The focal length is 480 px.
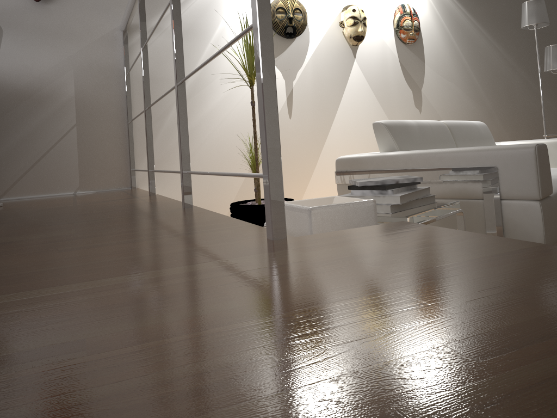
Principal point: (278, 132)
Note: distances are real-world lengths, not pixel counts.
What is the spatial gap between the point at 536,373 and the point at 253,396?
190mm

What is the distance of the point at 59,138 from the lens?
2.84 meters

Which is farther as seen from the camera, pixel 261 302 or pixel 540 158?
pixel 540 158

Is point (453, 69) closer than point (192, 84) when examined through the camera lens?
No

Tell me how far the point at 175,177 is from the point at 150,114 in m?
0.90

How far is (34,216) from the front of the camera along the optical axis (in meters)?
1.64

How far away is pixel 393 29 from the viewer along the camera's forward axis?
3868mm

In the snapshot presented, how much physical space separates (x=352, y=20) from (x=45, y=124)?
223cm

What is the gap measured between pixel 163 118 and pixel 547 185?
2.20 meters

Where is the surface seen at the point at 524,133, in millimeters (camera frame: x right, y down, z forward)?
(2265, 8, 4383)

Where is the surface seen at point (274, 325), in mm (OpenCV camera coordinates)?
(-4, 179, 441)

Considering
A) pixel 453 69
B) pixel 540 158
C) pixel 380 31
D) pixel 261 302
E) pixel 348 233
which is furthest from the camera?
pixel 453 69

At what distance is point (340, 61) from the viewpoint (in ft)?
12.0

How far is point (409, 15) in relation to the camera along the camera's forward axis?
3866mm

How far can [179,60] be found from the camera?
1.59 m

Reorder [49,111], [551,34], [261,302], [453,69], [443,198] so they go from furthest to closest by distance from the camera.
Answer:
[551,34] > [453,69] > [49,111] > [443,198] > [261,302]

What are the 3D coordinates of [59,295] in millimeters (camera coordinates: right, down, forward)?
(-274, 204, 597)

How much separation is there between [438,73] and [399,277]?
3.72 m

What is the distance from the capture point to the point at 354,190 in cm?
160

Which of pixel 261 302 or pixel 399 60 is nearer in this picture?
pixel 261 302

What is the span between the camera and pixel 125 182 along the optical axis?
2969 millimetres

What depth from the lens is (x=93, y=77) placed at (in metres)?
2.93

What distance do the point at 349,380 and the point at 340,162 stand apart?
198 centimetres
